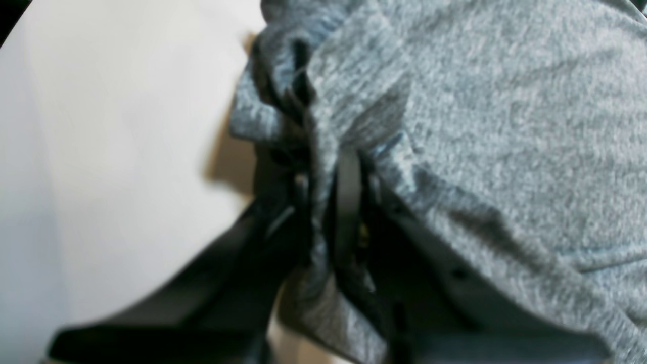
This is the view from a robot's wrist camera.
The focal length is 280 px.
Operator: Camera-to-point [90, 126] range?
Robot: In camera coordinates, point [90, 126] has a depth of 10.9 centimetres.
Operator: I need to know: is point [198, 28] over 5 centimetres from the camera? (yes/no)
Robot: Yes.
Operator: Tell me the distance between the camera and point [222, 186].
Robot: The range from the camera to point [222, 186] is 11.0 centimetres.
Operator: depth of point [343, 224]
Robot: Measured from the camera, point [343, 224] is 9.7 centimetres away.
Operator: Report the depth value at point [225, 37].
Robot: Looking through the camera, point [225, 37] is about 12.1 centimetres away.
Operator: What is the distance between the camera and point [166, 144]?
Robot: From the lens, point [166, 144] is about 11.0 centimetres away.
